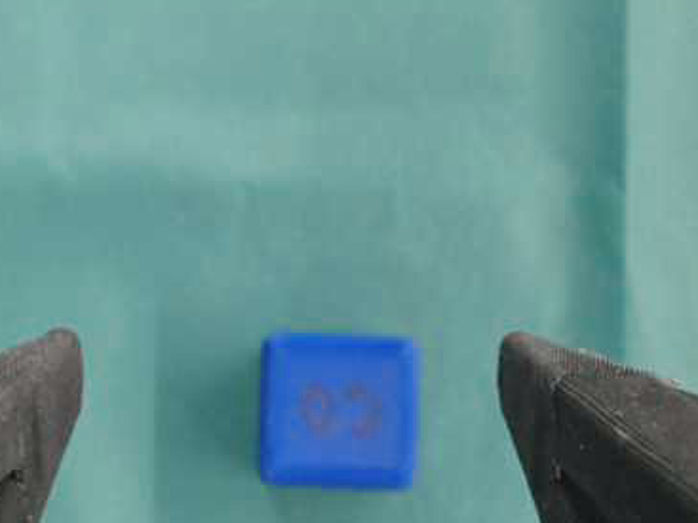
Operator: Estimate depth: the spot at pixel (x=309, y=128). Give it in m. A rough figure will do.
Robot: 0.36
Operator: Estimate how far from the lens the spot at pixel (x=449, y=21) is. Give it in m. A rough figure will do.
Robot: 0.37
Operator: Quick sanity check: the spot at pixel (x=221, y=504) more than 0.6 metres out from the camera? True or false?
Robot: false
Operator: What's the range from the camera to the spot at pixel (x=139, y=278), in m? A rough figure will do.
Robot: 0.35
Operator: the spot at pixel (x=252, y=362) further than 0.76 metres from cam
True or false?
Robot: false
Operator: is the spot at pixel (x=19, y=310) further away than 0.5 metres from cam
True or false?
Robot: false
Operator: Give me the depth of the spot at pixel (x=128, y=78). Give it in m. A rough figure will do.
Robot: 0.36
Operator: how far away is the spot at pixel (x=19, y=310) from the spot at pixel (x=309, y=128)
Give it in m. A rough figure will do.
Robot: 0.10
